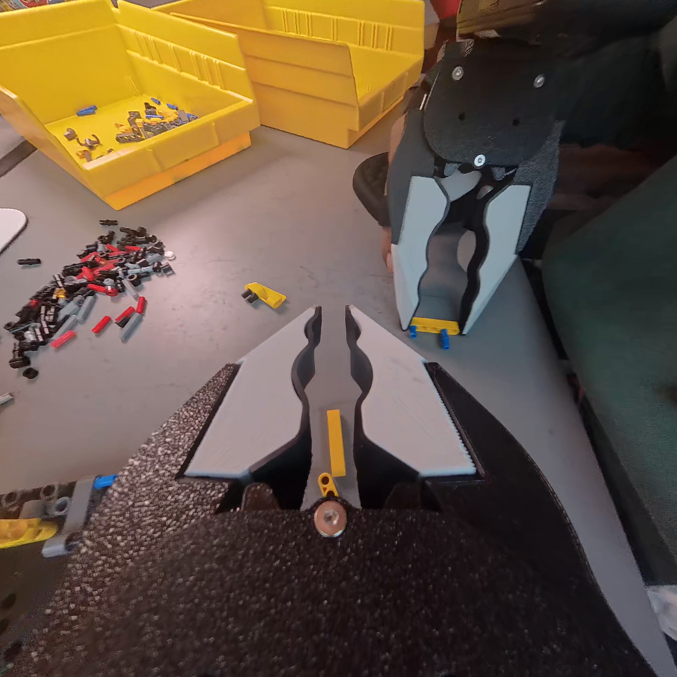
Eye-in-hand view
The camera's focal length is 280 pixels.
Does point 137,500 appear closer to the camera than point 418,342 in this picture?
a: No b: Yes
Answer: b
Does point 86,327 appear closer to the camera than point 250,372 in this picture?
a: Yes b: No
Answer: b
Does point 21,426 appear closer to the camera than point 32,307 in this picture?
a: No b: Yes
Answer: b
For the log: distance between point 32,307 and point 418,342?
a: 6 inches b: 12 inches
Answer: b
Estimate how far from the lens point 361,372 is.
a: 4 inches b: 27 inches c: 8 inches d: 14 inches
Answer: a
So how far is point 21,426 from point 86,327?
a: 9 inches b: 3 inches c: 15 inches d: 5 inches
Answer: b
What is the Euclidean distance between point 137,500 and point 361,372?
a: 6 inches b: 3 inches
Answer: b
